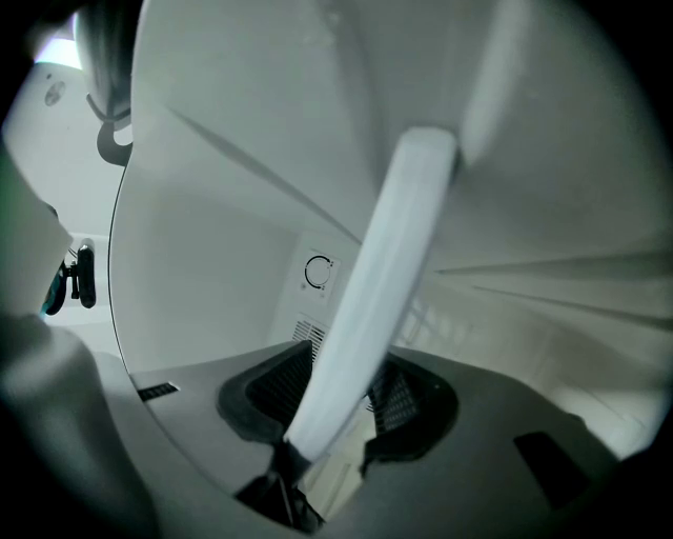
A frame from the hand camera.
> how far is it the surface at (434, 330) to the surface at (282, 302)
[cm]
20.7 centimeters
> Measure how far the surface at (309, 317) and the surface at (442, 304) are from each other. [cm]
16.9 centimeters
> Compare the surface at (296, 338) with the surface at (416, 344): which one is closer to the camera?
The surface at (416, 344)
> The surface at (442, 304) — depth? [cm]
15.3 centimeters
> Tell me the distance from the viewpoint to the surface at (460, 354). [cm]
14.2 centimeters
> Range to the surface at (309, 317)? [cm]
21.5 centimeters
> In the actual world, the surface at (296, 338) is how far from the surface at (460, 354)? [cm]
21.9 centimeters
